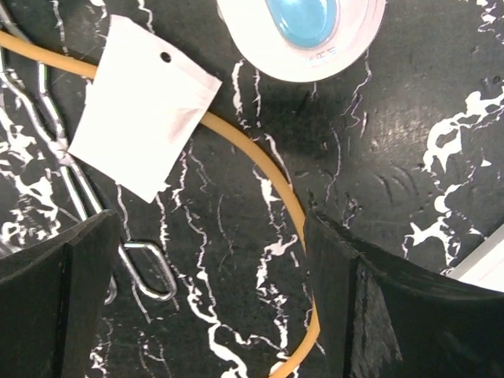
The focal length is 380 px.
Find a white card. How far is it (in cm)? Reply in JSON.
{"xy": [151, 94], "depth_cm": 19.4}
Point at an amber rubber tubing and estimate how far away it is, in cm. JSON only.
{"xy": [61, 61], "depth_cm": 19.9}
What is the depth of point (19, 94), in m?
0.223
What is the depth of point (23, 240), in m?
0.277
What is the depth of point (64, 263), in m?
0.098
